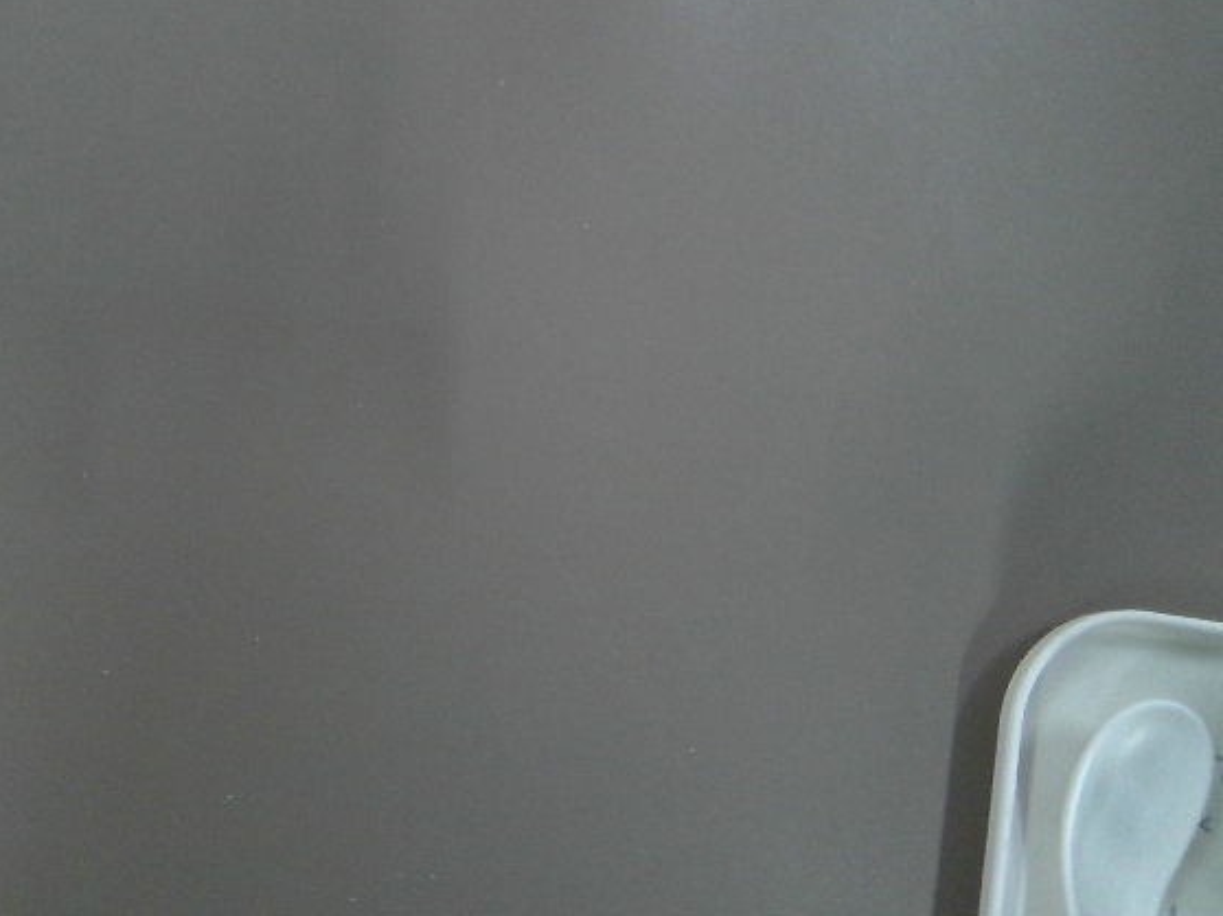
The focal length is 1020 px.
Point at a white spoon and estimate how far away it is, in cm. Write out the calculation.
Location: (1143, 779)
Edges: (1067, 789), (1193, 834)
Apparent size = √((1193 - 1067)² + (834 - 789)²) = 134 px
Actual size ≈ 3.5 cm
Distance = focal length × actual size / apparent size = 1020 × 3.5 / 134 = 26.6 cm
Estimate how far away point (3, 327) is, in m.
0.27
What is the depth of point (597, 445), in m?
0.28
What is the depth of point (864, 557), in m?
0.28
